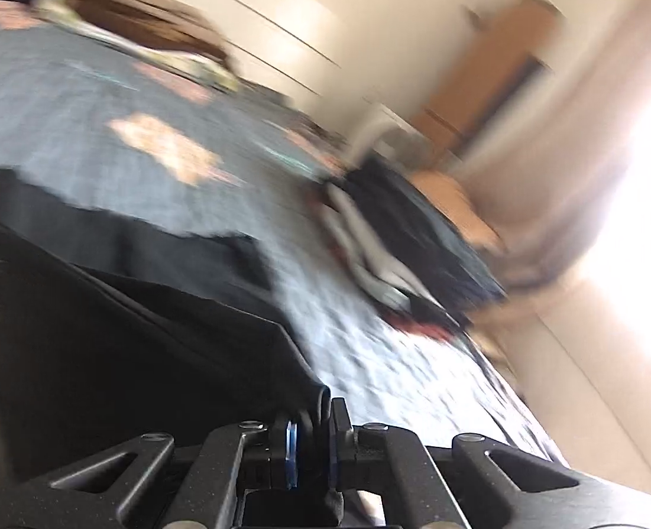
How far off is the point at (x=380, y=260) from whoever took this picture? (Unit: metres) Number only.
0.76

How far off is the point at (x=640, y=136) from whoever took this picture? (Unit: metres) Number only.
1.27

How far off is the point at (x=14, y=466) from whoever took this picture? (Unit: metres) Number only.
0.18

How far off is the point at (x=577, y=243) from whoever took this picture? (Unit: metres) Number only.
1.36

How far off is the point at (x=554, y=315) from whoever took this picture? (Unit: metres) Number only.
1.42

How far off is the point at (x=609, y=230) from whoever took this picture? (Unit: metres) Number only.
1.32

